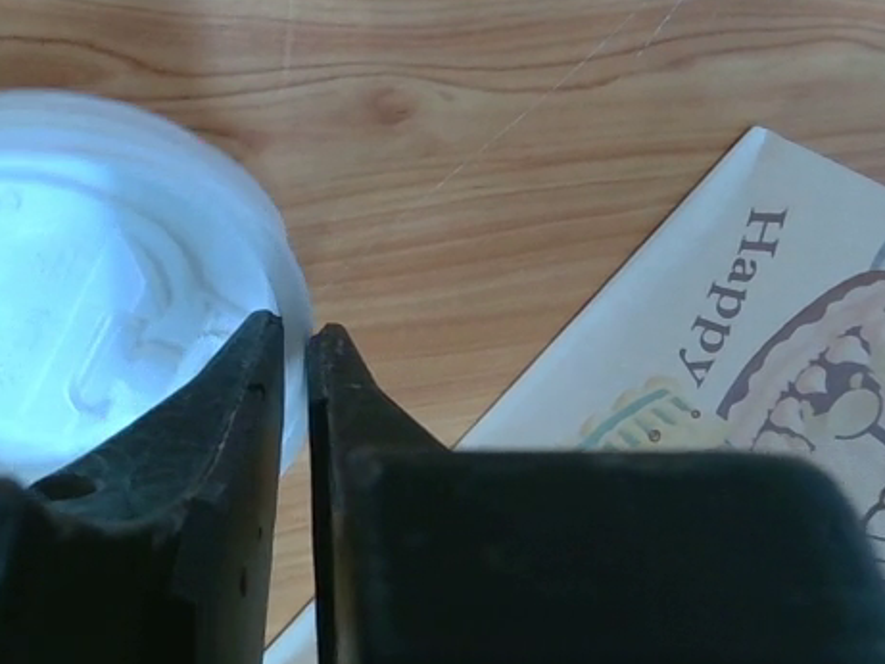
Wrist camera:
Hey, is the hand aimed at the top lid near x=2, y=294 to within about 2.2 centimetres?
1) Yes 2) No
2) No

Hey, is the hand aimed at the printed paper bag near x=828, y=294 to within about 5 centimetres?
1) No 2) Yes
1) No

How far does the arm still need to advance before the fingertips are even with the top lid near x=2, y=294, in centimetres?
0.6 centimetres

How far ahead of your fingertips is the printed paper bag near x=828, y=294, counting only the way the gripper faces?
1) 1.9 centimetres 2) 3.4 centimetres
1) 1.9 centimetres

